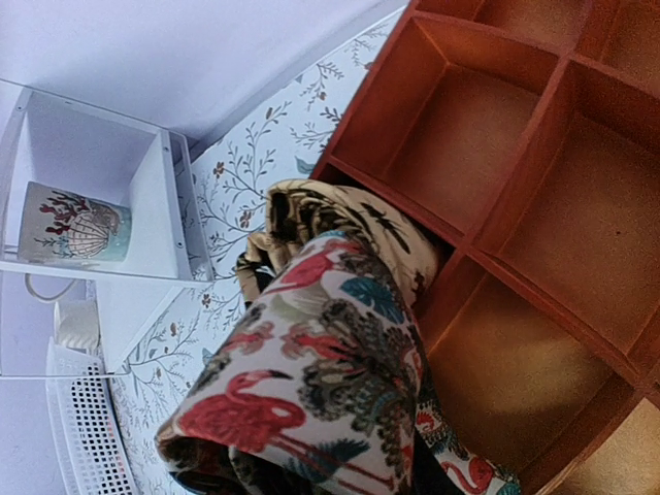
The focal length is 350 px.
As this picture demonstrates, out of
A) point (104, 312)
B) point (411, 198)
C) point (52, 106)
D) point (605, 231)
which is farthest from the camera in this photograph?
point (104, 312)

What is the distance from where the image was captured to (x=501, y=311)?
14.9 centimetres

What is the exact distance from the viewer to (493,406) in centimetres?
14.3

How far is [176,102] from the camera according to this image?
328mm

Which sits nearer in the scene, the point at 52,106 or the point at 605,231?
the point at 605,231

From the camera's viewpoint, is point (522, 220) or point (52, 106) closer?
point (522, 220)

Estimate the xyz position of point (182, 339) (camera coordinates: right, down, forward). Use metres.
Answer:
(-0.158, 0.100, 0.339)

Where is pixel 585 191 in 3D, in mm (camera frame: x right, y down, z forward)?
(115, -24, 130)

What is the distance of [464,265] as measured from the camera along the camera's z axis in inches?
5.20

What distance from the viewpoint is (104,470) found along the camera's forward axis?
390 mm

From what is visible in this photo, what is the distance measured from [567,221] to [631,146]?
0.049 metres

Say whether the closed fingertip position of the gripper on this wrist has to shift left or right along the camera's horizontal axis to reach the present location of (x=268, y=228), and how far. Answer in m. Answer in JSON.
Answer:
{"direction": "left", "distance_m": 0.030}

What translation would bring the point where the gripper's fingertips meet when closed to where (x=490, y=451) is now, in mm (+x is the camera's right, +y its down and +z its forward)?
(75, 48, 45)

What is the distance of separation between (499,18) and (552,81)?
9.3cm

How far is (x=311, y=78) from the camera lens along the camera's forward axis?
0.851 feet

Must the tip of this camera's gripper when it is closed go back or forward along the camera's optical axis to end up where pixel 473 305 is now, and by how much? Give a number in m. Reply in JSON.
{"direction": "forward", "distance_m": 0.064}

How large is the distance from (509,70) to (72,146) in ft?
1.465

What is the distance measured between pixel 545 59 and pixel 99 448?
0.687m

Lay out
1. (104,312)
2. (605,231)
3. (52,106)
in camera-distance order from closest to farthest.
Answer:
(605,231) < (52,106) < (104,312)

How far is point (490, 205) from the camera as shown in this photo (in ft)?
0.381

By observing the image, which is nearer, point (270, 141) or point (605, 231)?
point (605, 231)

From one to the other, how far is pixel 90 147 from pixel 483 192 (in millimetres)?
427

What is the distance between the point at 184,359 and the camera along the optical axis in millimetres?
334

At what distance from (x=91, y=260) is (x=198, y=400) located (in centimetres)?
40.1

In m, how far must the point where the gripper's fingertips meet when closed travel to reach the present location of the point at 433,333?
0.084

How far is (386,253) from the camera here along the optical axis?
0.394 feet

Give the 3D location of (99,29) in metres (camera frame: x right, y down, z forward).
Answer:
(-0.194, -0.180, 0.210)
